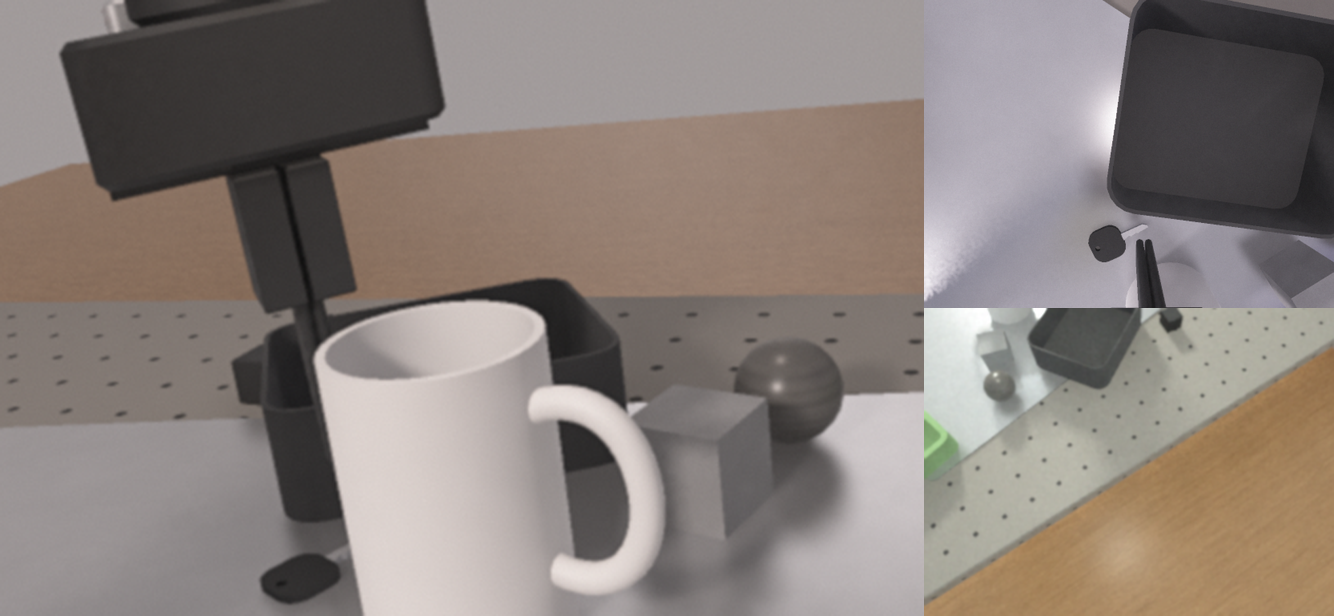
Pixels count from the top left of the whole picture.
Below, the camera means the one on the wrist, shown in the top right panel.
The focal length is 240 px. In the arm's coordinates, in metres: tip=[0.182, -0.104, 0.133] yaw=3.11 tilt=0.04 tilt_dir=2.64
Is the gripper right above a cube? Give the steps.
Cube: pixel (1300, 277)
Spot straight below the gripper: (1139, 230)
Gap right in the picture ≈ 0.110 m
Gap up in the picture ≈ -0.023 m
Picture right, in the arm's axes = (cos(yaw), sin(yaw)) = (cos(3.11), sin(3.11)) = (-1.000, 0.032)
Picture up, in the arm's axes = (-sin(yaw), cos(yaw)) = (-0.032, -1.000)
Move = gap right × picture right + gap up × picture up = 0.110 × (-1.000, 0.032) + (-0.023) × (-0.032, -1.000) = (-0.109, 0.027) m
New position = tip + move = (0.182, -0.104) + (-0.109, 0.027) = (0.073, -0.077) m
Length of the move = √((-0.109)² + 0.027²) = 0.112 m
Lined up (within 0.02 m)? 0.112 ≥ 0.02, so no
